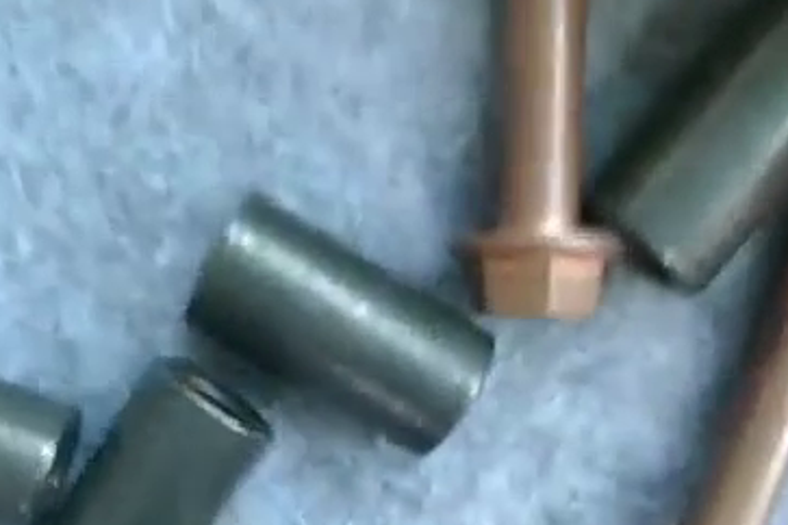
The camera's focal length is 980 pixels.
Before I go further, how long is the loose sleeves? Measure in cm.
=> ~3.5 centimeters
the loose sleeves broader than 3 centimeters
=> no
Give me the depth of the loose sleeves. Measure in cm.
=> ~11.4 centimeters
